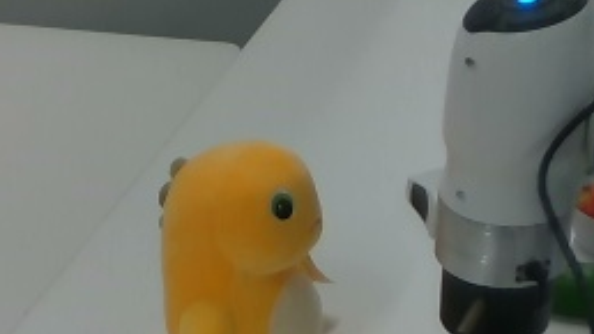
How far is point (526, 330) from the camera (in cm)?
92.9
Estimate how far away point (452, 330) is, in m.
0.946
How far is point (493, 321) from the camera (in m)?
0.922
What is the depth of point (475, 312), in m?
0.923
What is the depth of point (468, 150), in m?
0.851
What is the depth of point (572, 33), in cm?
80.2
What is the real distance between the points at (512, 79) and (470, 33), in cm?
3.9
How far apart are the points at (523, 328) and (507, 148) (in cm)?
14.2
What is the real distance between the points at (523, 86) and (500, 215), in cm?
8.7
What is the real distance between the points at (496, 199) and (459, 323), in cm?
10.6
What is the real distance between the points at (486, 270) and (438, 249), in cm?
4.2
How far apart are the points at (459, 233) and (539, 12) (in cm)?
14.9
